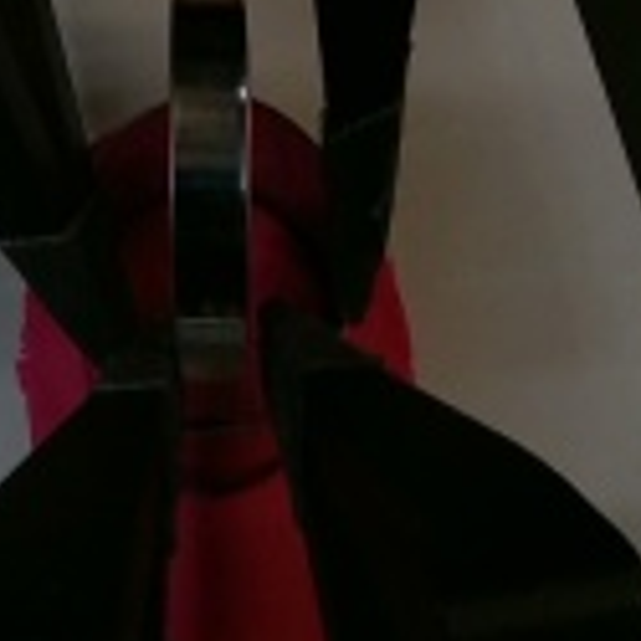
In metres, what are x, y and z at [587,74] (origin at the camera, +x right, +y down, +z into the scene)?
(0.057, -0.040, 0.178)

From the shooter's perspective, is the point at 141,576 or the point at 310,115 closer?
the point at 141,576

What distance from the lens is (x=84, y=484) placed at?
9.6 centimetres

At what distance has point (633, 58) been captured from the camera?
0.183 metres

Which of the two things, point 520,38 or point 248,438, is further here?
point 520,38

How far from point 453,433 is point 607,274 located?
0.075 metres

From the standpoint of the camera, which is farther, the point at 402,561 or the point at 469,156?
the point at 469,156

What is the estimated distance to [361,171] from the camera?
0.132 meters

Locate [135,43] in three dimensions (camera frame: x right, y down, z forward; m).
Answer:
(-0.041, -0.046, 0.172)

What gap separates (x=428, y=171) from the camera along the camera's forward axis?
168 mm

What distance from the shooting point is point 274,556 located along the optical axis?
0.138 m

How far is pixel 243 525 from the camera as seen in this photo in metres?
0.137

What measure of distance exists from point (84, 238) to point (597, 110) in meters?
0.113

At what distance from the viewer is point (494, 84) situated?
6.87 inches

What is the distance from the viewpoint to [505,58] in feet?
0.578

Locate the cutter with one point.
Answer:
[202, 130]

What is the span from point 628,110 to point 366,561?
0.116 meters

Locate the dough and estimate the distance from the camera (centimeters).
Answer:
(294,243), 15.3 centimeters
